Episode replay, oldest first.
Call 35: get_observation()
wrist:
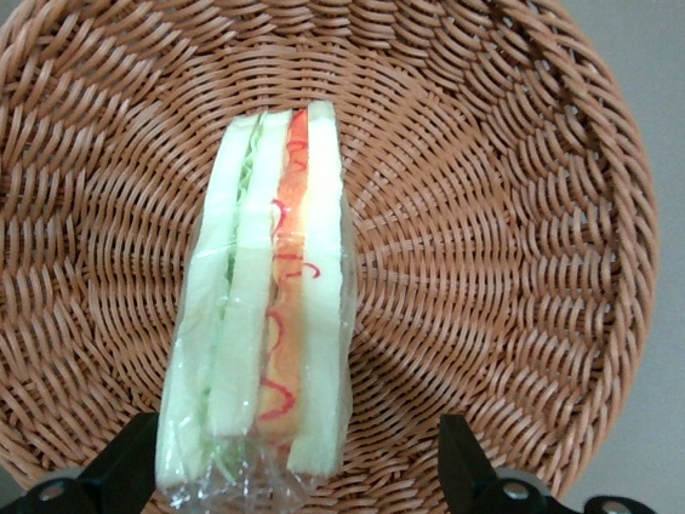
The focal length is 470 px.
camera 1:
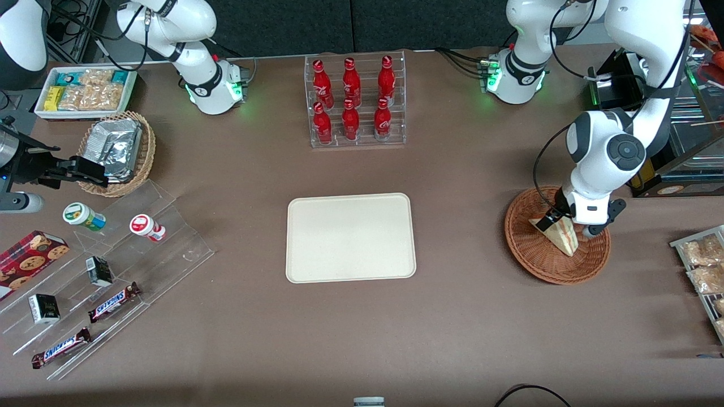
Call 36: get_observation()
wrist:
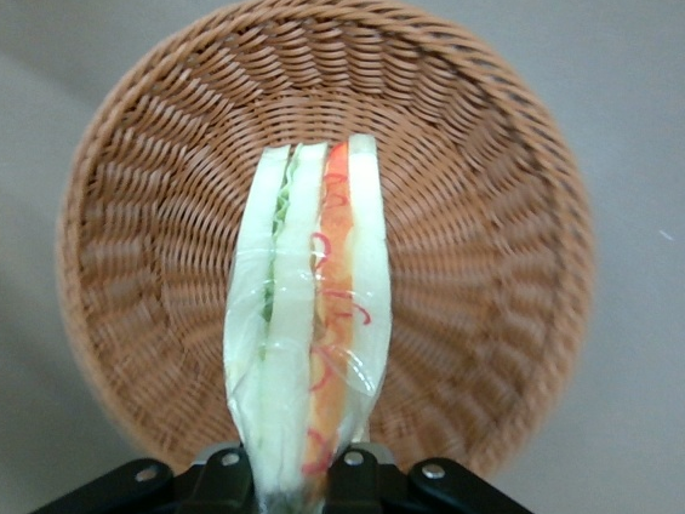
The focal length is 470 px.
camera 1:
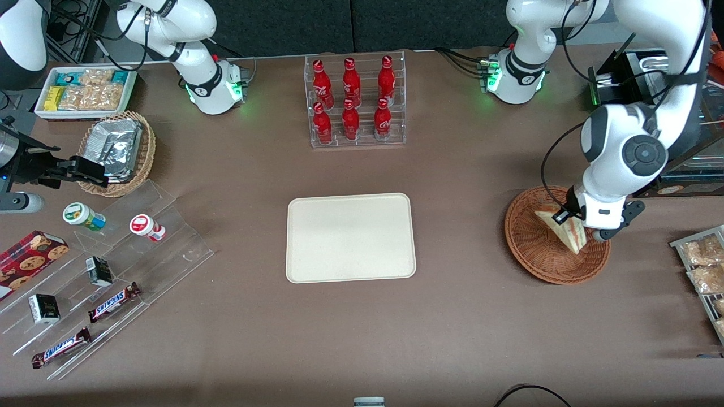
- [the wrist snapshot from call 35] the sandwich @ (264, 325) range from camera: 13.6 centimeters.
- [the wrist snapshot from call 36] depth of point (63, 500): 9.9 centimeters.
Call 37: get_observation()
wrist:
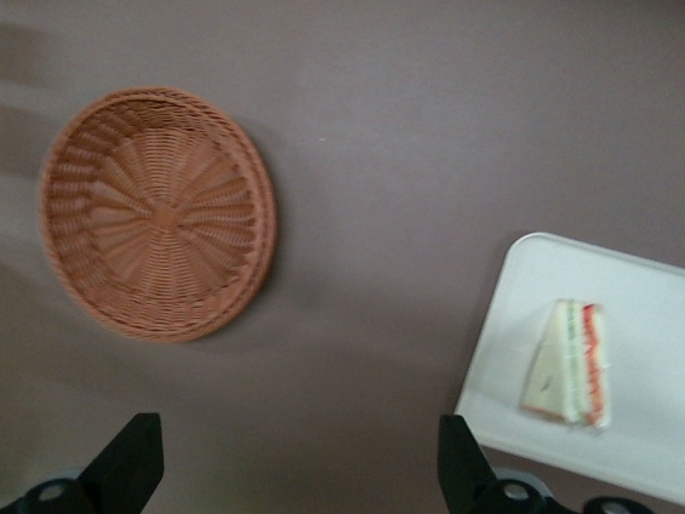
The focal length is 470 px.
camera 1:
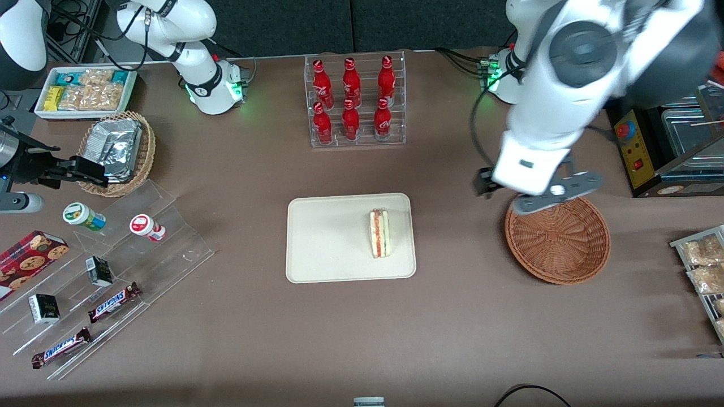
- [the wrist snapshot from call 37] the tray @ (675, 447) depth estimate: 54.3 centimeters.
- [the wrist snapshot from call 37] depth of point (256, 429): 61.2 centimeters.
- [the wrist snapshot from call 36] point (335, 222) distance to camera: 17.3 centimeters.
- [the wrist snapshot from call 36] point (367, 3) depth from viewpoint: 23.4 centimeters.
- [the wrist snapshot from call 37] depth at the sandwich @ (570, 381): 51.6 centimeters.
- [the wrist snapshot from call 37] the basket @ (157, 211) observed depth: 57.9 centimeters.
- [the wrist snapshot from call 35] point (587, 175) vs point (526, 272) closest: Point (587, 175).
